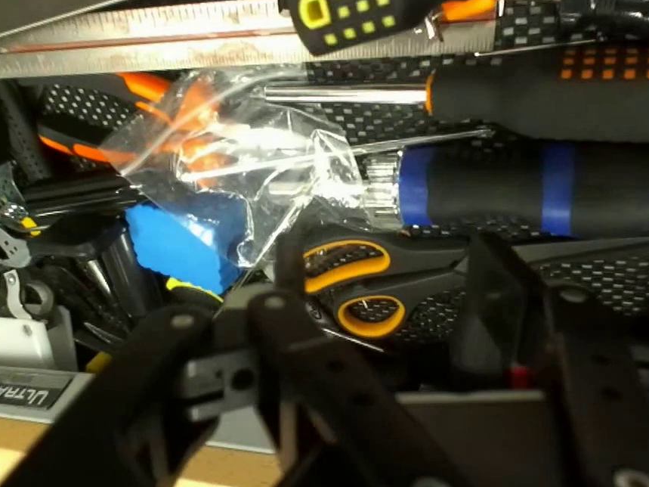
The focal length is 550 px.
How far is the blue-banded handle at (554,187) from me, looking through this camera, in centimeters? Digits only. 23.9
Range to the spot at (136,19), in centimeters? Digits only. 24.1
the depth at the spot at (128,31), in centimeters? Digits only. 24.6
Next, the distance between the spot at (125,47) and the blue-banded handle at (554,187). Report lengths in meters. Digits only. 0.200
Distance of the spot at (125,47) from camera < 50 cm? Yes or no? Yes
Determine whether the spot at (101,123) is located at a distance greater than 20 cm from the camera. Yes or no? Yes
